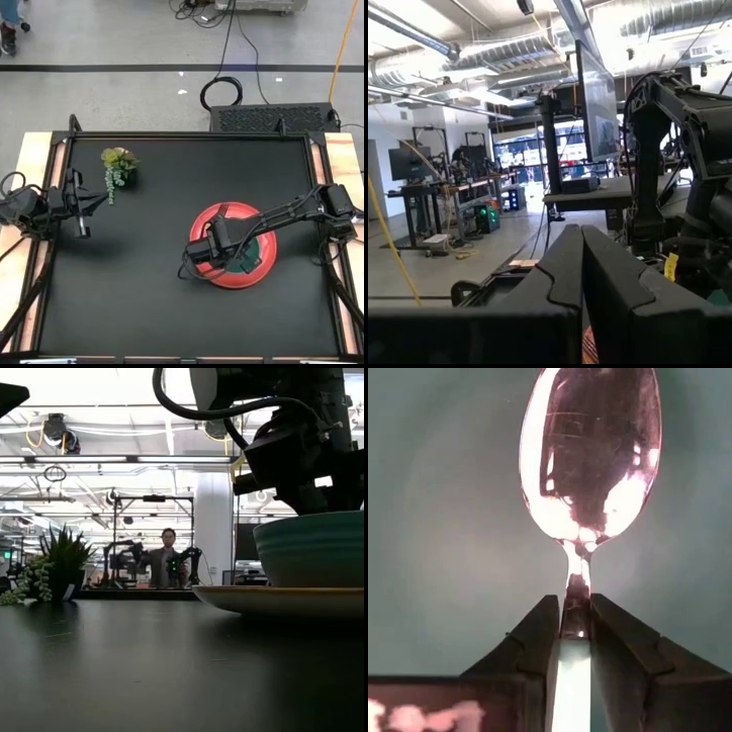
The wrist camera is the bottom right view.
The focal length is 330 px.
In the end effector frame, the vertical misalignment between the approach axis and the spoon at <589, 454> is five centimetres up.
